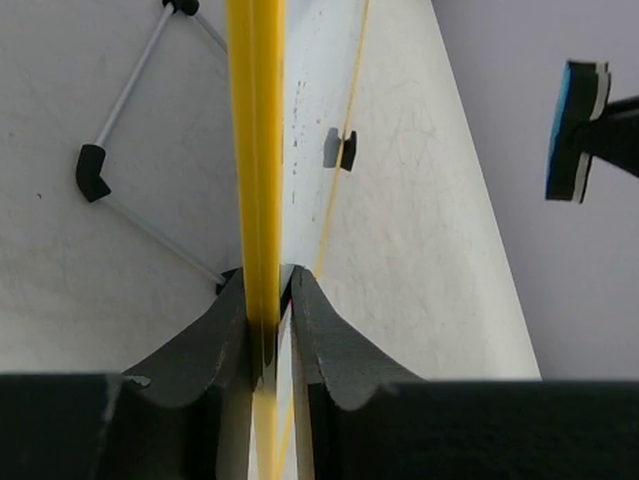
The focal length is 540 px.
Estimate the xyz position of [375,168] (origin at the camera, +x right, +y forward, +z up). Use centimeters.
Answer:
(5.3, 52.0, 6.9)

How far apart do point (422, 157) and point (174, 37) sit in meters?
0.409

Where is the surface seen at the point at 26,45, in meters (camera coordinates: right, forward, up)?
(-0.126, 0.217, 0.083)

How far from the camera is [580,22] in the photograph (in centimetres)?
85.6

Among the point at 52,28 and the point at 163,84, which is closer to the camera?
the point at 52,28

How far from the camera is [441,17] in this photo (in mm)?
953

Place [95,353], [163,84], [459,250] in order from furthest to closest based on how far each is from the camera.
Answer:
[459,250], [163,84], [95,353]

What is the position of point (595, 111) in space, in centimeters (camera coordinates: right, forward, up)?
(12.7, 25.4, 6.0)

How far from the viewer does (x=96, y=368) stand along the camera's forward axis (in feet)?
0.707

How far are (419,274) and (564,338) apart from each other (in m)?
0.519

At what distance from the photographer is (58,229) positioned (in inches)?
8.40

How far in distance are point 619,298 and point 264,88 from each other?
96.8 centimetres

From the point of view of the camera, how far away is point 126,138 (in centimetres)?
25.6

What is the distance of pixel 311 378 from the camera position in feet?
0.261

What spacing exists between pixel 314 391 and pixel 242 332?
0.035 metres

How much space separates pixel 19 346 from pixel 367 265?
12.11 inches

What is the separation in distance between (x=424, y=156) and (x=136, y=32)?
0.447 metres

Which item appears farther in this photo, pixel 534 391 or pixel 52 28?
pixel 52 28

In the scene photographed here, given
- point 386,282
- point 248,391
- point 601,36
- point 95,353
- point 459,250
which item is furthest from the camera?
point 601,36

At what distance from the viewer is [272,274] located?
101 mm

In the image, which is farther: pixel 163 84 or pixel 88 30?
pixel 163 84

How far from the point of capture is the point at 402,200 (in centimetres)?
56.3

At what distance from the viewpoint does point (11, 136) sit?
20.4 cm
